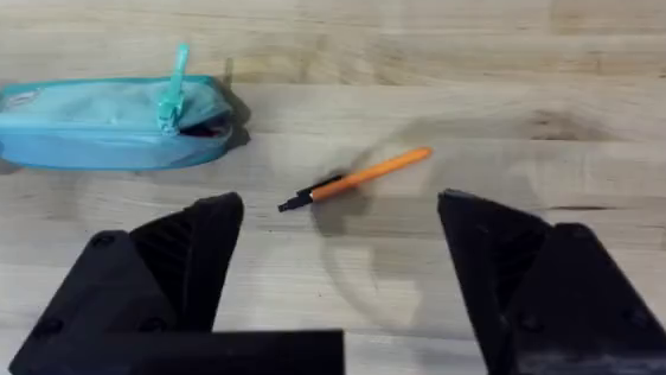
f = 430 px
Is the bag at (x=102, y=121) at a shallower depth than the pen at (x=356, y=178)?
Yep
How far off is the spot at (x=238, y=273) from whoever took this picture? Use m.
0.410 m
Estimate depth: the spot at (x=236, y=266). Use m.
0.411 m
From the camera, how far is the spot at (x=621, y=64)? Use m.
0.364 m
